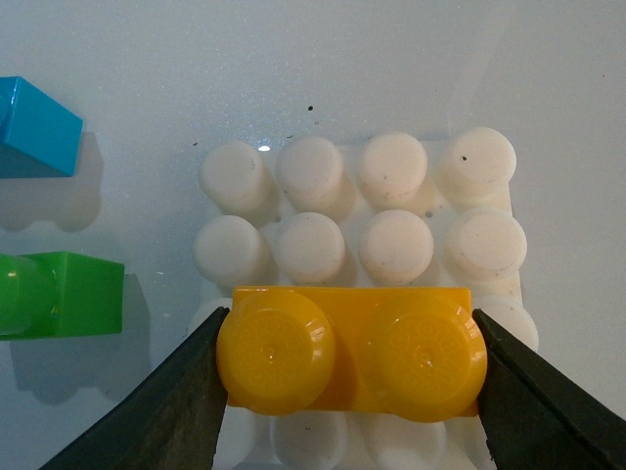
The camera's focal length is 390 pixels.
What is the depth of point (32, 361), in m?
0.173
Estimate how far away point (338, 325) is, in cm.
9.1
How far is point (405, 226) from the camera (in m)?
0.137
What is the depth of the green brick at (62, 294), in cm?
13.8
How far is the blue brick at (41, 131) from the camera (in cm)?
17.9
